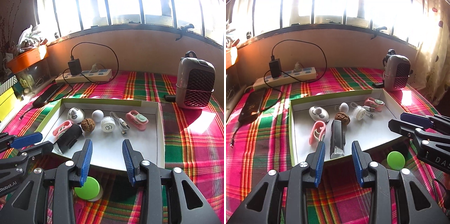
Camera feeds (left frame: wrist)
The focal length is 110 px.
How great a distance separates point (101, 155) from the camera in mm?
177

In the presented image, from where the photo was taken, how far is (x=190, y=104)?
0.716 ft

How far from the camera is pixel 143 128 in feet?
0.683

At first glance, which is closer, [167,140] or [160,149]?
[160,149]

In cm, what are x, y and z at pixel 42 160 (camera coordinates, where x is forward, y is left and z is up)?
(16.9, 13.9, -9.7)

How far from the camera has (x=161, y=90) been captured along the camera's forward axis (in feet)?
1.050

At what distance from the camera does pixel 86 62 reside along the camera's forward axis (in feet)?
1.618

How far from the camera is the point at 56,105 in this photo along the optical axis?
0.804 feet

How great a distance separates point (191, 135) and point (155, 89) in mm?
191

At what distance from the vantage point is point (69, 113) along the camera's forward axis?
0.234 metres

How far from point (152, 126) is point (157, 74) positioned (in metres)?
0.309

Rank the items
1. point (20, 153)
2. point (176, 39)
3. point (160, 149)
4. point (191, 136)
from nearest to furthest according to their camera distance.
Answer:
point (20, 153), point (160, 149), point (191, 136), point (176, 39)

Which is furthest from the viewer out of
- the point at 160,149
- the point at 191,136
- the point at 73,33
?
the point at 73,33

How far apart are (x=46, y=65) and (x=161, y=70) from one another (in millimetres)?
604

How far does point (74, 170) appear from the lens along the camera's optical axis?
0.070 m

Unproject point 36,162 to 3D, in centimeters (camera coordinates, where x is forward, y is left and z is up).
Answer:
(16.5, 15.3, -10.2)

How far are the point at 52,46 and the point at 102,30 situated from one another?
12.12 inches

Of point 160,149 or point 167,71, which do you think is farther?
point 167,71

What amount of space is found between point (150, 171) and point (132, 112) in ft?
0.521

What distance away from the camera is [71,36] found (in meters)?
0.418

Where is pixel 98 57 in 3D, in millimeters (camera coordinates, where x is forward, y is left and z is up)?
(463, 61, 258)

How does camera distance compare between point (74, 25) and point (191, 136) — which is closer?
point (191, 136)

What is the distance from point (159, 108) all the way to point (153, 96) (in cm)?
10.9
